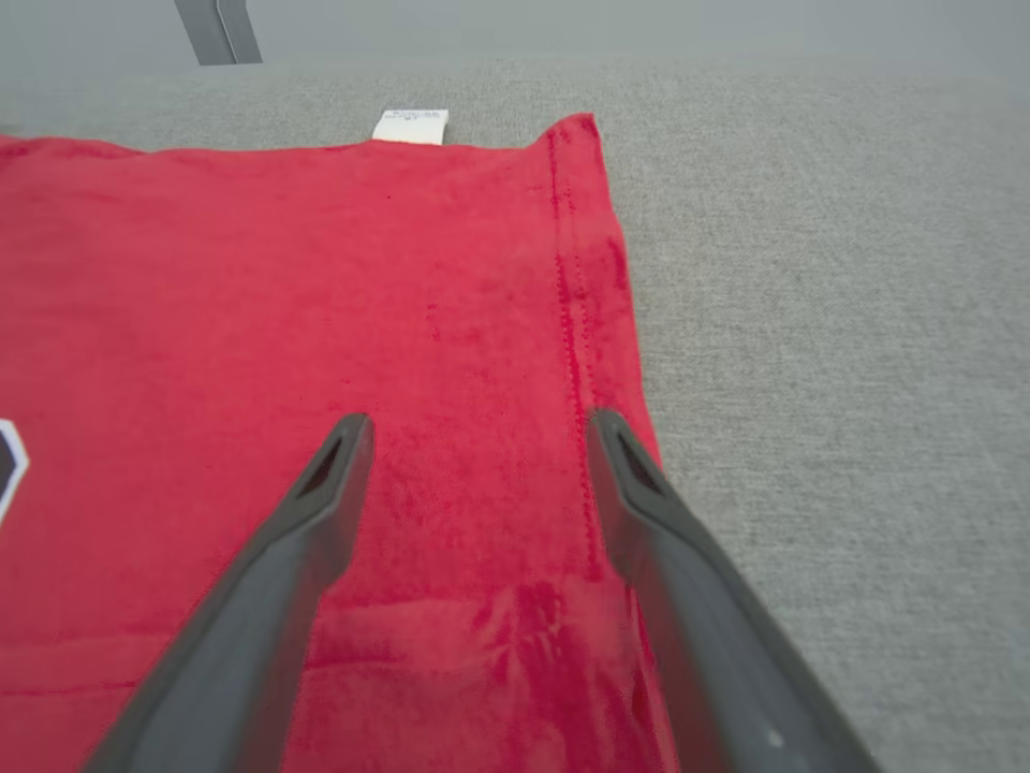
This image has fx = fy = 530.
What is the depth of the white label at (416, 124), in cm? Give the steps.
Physical size ≈ 2.6 cm
Opposite edges: (377, 122), (445, 127)
Size in pixels = √((445 − 377)² + (127 − 122)²) = 68 px
Depth = focal length × physical size / size in pixels = 530 × 2.6 / 68 = 20.3 cm
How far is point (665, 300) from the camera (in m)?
0.153
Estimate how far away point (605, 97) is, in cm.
23.6
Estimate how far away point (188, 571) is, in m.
0.107
